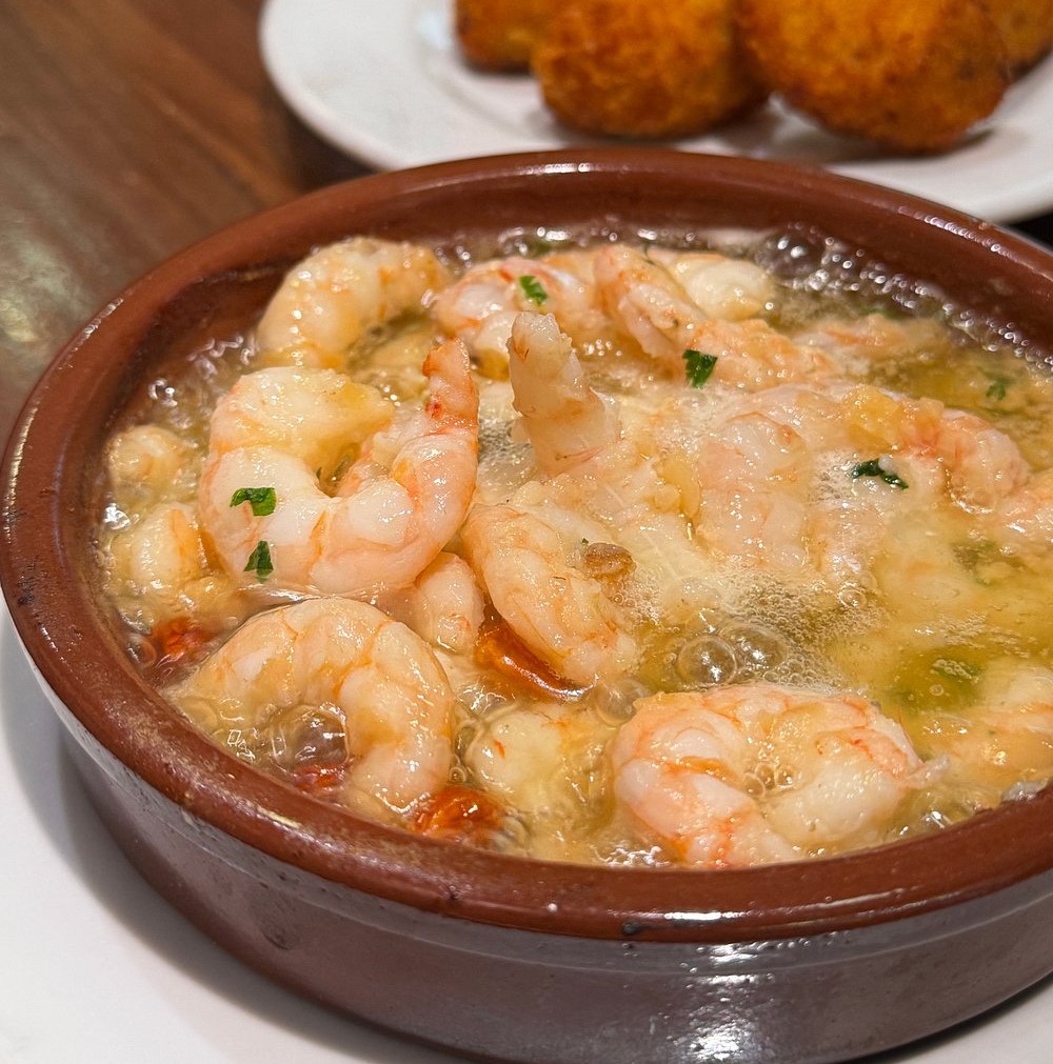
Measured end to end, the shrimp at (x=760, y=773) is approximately 36 mm.
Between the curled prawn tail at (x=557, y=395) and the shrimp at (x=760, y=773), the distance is 57 mm.
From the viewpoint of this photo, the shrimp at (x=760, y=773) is 227 mm away.
